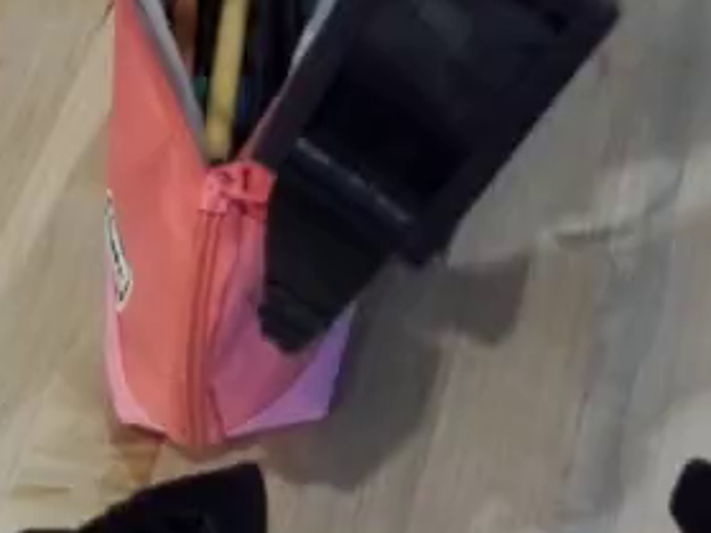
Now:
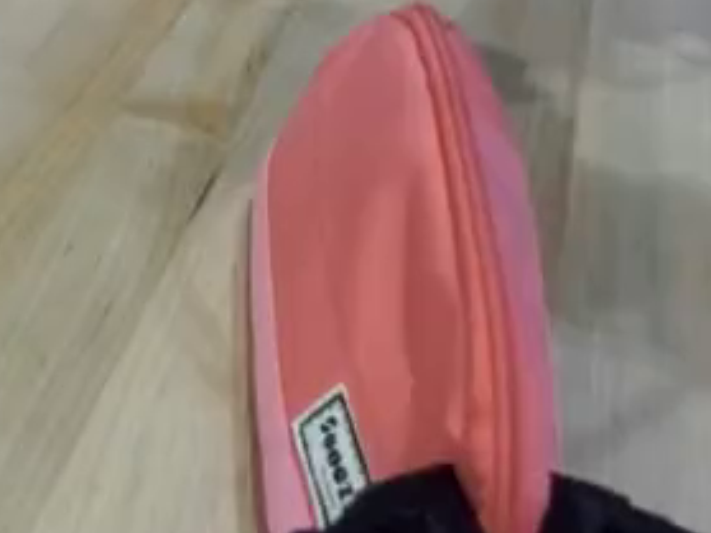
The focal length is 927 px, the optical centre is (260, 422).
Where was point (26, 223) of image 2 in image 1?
out of view
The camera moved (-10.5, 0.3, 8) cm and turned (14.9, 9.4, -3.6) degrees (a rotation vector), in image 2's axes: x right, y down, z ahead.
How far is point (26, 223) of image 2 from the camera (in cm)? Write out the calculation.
Same point in image 1: out of view, so can't triangulate
Depth ~ 32.6 cm
